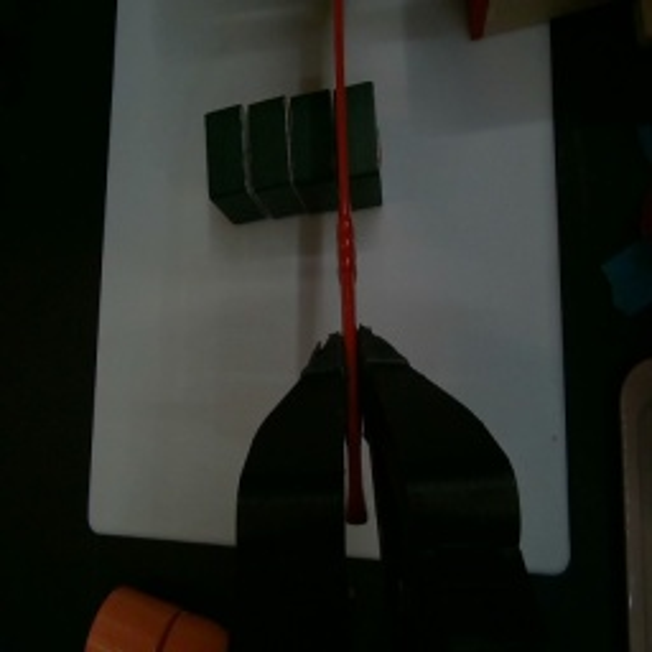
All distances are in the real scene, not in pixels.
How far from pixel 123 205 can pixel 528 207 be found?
21.3 cm

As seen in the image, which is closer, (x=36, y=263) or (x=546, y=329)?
(x=546, y=329)

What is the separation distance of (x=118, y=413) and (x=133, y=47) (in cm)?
15.6

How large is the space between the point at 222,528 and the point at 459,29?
0.224 meters

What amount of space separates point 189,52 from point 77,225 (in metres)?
0.097

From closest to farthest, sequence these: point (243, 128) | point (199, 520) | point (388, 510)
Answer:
1. point (388, 510)
2. point (243, 128)
3. point (199, 520)

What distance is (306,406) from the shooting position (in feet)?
0.319

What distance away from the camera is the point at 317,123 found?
0.571 ft

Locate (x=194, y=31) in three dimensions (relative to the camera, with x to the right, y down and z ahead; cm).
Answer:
(-7.5, -12.3, 22.0)

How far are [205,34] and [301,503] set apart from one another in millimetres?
217

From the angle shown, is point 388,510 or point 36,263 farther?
point 36,263

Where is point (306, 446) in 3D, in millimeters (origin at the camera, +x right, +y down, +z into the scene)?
(-5, 19, 83)

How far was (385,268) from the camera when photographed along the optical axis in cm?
19.8

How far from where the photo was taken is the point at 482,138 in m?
0.193

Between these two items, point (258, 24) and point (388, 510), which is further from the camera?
point (258, 24)

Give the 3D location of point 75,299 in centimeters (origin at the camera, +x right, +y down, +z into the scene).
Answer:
(-14.4, -1.2, 22.4)

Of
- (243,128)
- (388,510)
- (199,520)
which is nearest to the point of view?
(388,510)

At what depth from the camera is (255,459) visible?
0.080 metres

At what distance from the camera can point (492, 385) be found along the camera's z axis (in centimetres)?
18.7

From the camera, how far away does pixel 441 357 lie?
0.192 meters

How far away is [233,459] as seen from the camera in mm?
205

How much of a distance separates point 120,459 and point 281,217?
13.1 cm

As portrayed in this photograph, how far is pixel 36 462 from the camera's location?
0.222 metres
